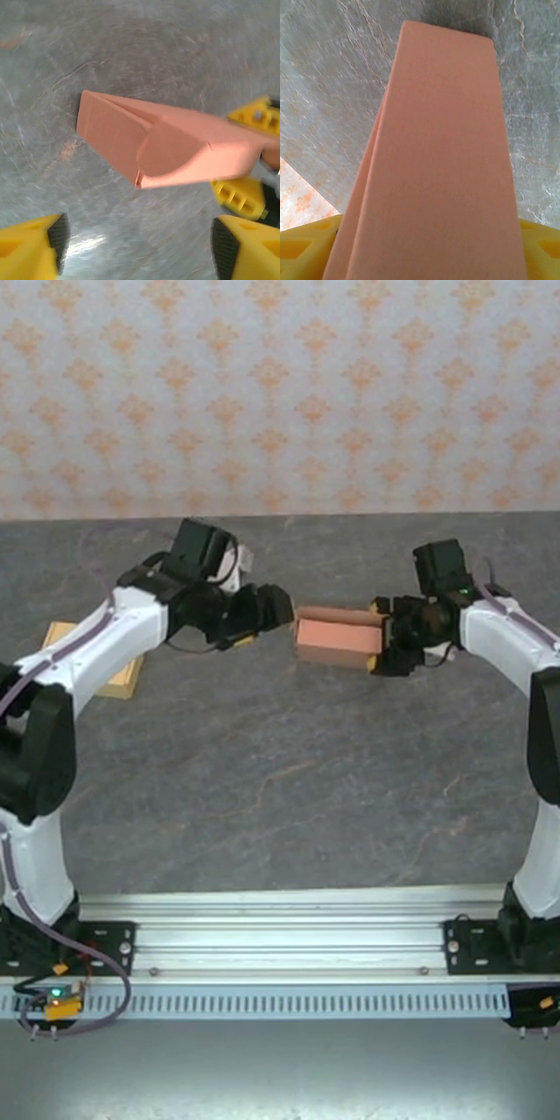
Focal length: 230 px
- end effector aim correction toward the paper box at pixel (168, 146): Right 16 mm and up 15 mm
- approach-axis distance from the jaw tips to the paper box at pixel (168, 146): 41 mm
